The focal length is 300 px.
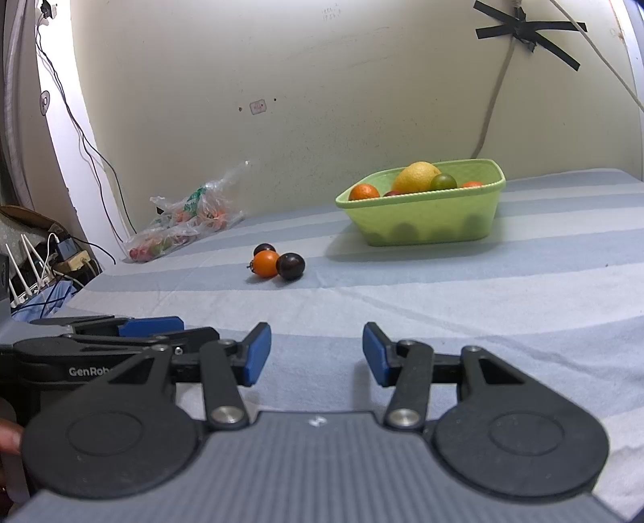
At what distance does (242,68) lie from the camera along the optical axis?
0.477m

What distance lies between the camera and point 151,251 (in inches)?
21.32

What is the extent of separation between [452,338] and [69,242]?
0.911 meters

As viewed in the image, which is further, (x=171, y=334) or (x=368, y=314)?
(x=368, y=314)

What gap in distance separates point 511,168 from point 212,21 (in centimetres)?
63.2

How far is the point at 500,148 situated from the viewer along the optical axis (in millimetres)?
405

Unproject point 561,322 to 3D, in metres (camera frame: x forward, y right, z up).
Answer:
(0.131, 0.147, -0.038)

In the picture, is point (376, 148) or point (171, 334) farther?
point (376, 148)

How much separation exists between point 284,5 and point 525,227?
1.708 feet

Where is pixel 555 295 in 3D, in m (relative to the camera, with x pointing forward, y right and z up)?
(0.151, 0.160, -0.024)

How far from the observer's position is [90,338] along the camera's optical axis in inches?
5.32

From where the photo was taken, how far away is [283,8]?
0.395 metres

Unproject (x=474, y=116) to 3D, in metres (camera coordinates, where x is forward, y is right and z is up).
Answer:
(0.397, 0.257, 0.232)

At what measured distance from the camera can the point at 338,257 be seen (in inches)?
12.15

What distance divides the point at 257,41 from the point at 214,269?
0.422 m

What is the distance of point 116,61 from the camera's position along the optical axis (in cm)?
53.3

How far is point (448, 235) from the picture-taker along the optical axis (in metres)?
0.260

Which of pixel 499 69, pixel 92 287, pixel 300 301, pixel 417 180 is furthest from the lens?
pixel 92 287

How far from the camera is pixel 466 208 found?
0.233 meters

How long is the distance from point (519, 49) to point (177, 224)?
2.404 feet

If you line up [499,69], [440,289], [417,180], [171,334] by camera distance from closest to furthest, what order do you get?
[171,334], [440,289], [417,180], [499,69]

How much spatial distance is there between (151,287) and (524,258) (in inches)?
17.88

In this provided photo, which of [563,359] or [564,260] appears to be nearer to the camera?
[563,359]
